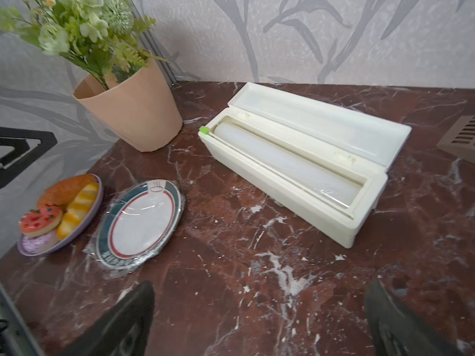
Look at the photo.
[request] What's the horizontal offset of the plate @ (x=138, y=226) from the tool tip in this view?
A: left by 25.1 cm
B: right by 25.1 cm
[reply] A
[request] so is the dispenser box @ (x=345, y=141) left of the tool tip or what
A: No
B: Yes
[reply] A
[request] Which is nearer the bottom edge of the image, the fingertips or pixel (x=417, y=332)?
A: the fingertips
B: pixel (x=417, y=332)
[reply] B
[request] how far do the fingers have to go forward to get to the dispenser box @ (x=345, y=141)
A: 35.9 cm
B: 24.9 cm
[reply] B
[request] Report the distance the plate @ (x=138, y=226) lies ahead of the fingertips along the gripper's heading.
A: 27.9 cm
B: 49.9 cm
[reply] A
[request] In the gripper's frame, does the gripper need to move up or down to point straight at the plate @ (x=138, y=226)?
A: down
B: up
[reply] A
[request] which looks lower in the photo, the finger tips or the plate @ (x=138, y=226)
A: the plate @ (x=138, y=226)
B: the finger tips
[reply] B
